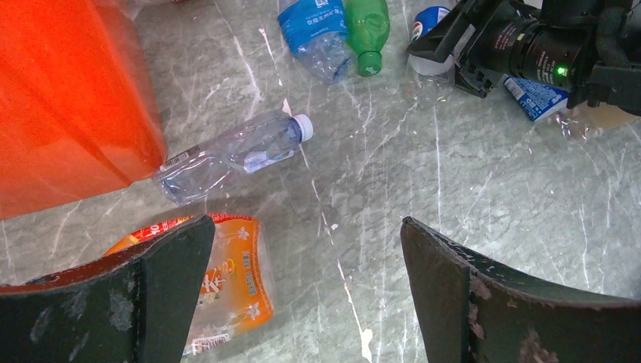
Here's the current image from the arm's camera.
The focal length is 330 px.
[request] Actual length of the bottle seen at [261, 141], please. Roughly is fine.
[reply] 7 inches
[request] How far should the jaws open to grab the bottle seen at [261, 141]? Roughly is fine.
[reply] 2 inches
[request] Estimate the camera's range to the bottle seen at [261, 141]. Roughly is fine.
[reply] 14 inches
